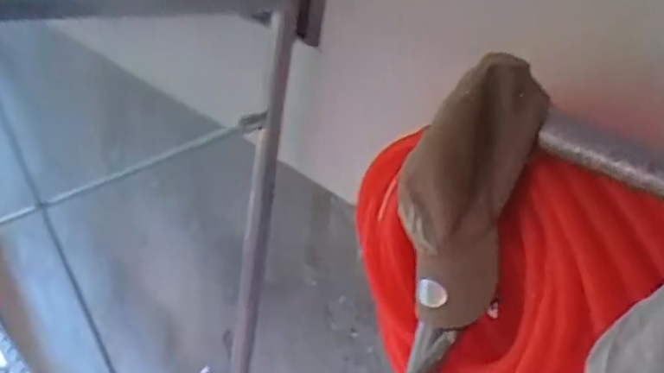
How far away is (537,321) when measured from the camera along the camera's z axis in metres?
0.662

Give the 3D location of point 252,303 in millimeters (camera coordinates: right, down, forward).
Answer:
(-234, 347, 1905)

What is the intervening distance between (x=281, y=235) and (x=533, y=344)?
40.67 inches

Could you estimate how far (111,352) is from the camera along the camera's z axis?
2611mm

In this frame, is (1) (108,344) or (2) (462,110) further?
(1) (108,344)

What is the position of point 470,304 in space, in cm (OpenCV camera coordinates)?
(15.2, 13.0, 70.7)

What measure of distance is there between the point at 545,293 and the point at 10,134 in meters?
2.328

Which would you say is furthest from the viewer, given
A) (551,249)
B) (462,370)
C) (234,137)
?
(234,137)

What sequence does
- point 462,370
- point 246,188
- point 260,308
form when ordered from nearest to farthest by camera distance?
point 462,370 < point 246,188 < point 260,308

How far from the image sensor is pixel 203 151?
131.1cm

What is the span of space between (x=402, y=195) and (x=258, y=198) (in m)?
0.795

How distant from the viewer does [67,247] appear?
7.395 feet

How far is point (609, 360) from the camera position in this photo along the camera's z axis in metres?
0.331

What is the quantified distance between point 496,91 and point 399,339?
0.410 meters

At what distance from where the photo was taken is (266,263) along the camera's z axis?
1.763 m

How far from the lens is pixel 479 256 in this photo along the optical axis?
67.3cm

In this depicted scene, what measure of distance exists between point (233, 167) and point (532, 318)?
81.4cm

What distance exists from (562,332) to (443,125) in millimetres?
252

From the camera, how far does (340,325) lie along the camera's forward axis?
1.785 metres

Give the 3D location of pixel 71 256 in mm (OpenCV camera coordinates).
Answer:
(-930, 251, 2296)

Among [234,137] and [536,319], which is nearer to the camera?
[536,319]

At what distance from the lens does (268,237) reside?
1.647 m

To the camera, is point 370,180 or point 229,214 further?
point 229,214
